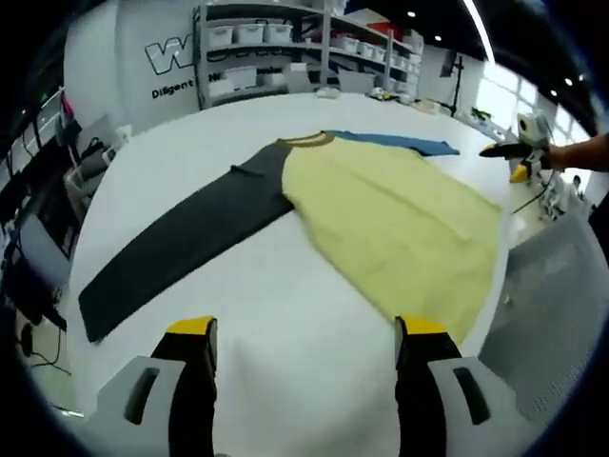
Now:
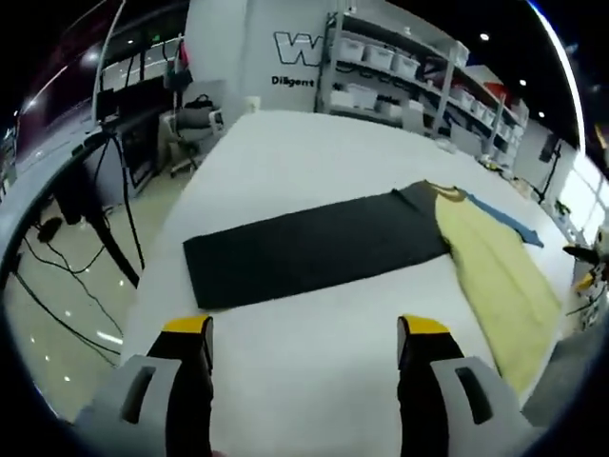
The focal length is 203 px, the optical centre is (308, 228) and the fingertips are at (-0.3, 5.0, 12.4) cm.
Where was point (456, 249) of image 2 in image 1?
[298, 202]
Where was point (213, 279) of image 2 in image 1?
[96, 318]
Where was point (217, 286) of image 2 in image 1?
[99, 322]
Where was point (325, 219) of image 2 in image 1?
[162, 228]
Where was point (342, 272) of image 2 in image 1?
[175, 270]
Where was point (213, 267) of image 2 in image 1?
[95, 309]
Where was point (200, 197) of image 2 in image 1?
[85, 251]
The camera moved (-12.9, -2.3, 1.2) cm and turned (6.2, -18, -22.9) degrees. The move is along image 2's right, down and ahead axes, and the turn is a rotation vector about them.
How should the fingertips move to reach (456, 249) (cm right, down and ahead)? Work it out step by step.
Same point in image 1: (298, 202)
Lens distortion: too large to triangulate
Depth by eye ≈ 23.4 cm
Right of the camera ≈ 21.3 cm
Down from the camera ≈ 3.1 cm
From the fingertips = (right, down, depth) - fingertips = (21.3, 3.1, 23.4) - (-0.3, 5.0, 12.4) = (21.6, -1.9, 11.0) cm
Between the fingers? no
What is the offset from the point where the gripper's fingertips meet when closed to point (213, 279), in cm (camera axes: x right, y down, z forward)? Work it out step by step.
Same point in image 1: (96, 318)
Lens distortion: too large to triangulate
Depth by eye ≈ 16.7 cm
Right of the camera ≈ -8.7 cm
Down from the camera ≈ 4.7 cm
From the fingertips = (right, down, depth) - fingertips = (-8.7, 4.7, 16.7) - (-0.3, 5.0, 12.4) = (-8.4, -0.3, 4.3) cm
Between the fingers? no
